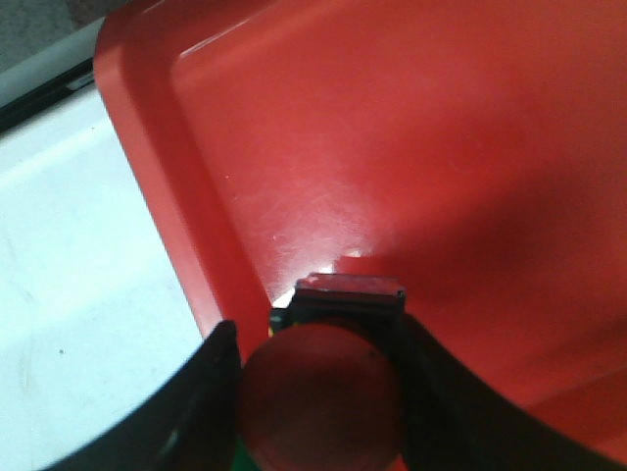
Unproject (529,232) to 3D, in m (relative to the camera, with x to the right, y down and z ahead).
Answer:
(0.096, 0.003, 0.213)

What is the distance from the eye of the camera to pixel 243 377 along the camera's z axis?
0.096 meters

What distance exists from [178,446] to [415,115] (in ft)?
0.624

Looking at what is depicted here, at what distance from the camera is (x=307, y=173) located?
23.1 cm

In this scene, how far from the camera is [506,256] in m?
0.215

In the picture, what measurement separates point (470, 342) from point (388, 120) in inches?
4.24

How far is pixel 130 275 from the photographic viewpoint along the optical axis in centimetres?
24.5

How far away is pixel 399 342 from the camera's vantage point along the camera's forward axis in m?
0.101

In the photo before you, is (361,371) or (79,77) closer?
(361,371)

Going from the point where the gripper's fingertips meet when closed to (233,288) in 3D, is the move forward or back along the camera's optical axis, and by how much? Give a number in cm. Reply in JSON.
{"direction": "forward", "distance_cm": 9.9}

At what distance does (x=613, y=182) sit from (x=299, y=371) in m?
0.180

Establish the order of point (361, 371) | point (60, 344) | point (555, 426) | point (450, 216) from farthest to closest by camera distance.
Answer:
point (60, 344), point (450, 216), point (555, 426), point (361, 371)

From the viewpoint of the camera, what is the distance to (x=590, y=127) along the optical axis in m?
0.210

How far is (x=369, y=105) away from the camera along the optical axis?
0.229 metres

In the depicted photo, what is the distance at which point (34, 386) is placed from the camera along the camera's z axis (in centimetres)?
25.3

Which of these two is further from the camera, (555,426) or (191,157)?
(191,157)

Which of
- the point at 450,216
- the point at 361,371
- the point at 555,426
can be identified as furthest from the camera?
the point at 450,216

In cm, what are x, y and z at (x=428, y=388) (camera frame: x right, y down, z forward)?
(2.0, 2.8, 8.3)

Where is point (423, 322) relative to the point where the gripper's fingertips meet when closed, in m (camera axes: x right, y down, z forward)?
(0.048, 0.013, 0.104)

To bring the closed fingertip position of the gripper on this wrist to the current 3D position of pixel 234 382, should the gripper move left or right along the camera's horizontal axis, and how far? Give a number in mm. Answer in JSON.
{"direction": "left", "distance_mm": 18}

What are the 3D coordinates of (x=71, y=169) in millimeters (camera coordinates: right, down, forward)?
(-125, -28, 253)

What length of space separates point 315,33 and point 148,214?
4.78 inches

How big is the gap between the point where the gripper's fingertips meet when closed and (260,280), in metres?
0.117

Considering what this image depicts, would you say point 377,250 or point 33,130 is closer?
point 377,250

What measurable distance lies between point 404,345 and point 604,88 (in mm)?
176

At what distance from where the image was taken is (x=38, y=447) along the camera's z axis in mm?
252

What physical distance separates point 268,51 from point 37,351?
19.4cm
